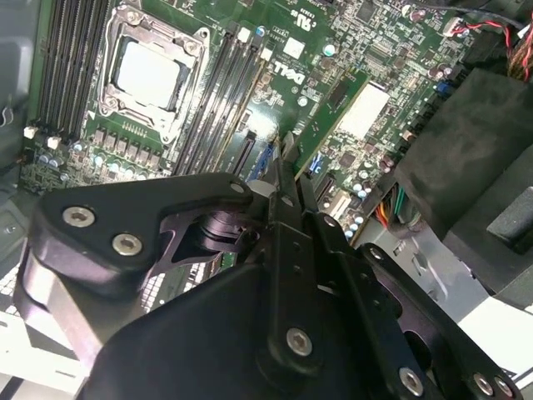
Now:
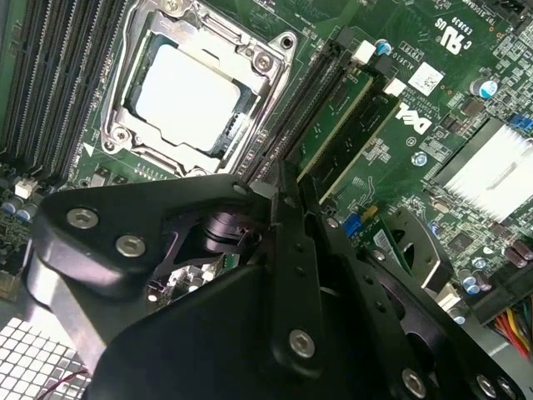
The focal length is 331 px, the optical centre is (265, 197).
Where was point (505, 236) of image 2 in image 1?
[376, 152]
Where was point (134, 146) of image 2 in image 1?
[120, 109]
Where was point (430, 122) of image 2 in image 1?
[303, 76]
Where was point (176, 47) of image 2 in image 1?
[138, 43]
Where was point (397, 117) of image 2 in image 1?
[282, 74]
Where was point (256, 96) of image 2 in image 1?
[190, 69]
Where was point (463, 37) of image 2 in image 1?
[310, 19]
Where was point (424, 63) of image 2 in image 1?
[290, 38]
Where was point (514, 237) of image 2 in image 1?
[382, 152]
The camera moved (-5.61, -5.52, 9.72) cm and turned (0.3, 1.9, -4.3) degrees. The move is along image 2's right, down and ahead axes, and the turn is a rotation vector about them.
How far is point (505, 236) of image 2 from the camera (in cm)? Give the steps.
In image 1: (376, 152)
Lens distortion: small
Corrected for the turn = (376, 152) rotated by (-0.3, -1.9, 4.3) degrees = (367, 162)
Shift in x = 367 - 505 = -138 px
Pixels from centre = 367 - 265 = 102 px
Depth = (focal length * move right - pixels from centre * move ahead) / shift = (331 * (-5.61) - 102 * 9.72) / (-138) = (-1856.91 - 991.44) / (-138) = -2848.35 / (-138) = 20.6 cm
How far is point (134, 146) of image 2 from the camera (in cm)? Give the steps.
In image 1: (120, 109)
Lens distortion: small
Corrected for the turn = (120, 109) rotated by (-0.3, -1.9, 4.3) degrees = (114, 98)
Shift in y = 98 - 146 = -48 px
Pixels from centre = 98 - 197 = -99 px
Depth = (focal length * move down - pixels from centre * move ahead) / shift = (331 * (-5.52) - (-99) * 9.72) / (-48) = (-1827.12 - (-962.28)) / (-48) = -864.84 / (-48) = 18.0 cm
